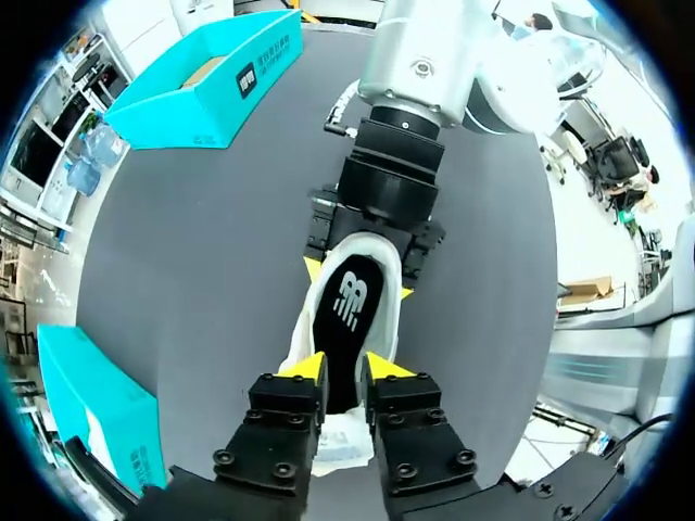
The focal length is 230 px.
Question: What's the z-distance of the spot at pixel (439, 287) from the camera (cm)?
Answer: 29.3 cm

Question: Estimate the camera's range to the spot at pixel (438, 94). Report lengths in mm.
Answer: 124 mm

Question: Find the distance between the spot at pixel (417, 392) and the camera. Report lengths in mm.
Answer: 73 mm

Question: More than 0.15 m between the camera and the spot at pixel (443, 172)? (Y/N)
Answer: Y

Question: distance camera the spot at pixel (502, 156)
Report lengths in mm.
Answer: 356 mm

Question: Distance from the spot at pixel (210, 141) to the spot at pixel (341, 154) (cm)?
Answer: 22.1 cm

